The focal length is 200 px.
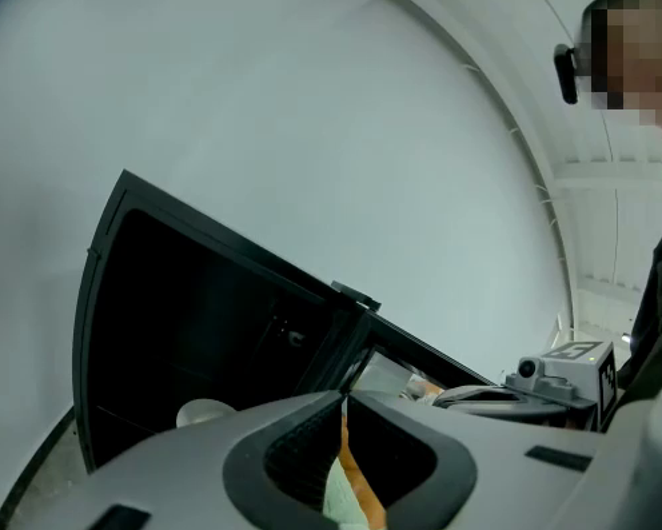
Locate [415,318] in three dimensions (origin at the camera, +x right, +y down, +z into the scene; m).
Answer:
(0.406, 0.251, 0.890)

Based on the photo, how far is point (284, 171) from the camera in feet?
2.236

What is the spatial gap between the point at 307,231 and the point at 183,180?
46.4 cm

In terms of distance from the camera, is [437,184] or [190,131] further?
[437,184]

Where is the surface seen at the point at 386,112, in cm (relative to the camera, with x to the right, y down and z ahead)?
(23.2, -67.7, 77.2)

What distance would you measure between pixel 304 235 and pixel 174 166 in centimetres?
52.1

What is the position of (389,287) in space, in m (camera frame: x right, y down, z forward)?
(0.249, 0.095, 0.836)

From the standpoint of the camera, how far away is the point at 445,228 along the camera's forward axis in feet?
2.974

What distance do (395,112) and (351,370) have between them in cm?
103.1

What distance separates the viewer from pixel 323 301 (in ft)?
0.904

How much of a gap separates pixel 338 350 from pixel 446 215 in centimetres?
94.3

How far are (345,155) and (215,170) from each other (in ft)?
1.526

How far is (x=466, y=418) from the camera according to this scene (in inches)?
2.03

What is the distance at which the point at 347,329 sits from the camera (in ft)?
0.805

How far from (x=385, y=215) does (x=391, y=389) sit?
692 mm

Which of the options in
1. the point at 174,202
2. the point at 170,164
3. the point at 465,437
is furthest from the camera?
the point at 170,164

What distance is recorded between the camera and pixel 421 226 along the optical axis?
2.829 ft

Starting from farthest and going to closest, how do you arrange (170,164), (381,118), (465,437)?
(381,118) → (170,164) → (465,437)

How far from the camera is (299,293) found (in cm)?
26.4

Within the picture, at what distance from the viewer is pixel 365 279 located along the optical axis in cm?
80.0

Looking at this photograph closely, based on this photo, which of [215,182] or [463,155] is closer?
[215,182]

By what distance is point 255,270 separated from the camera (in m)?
0.242
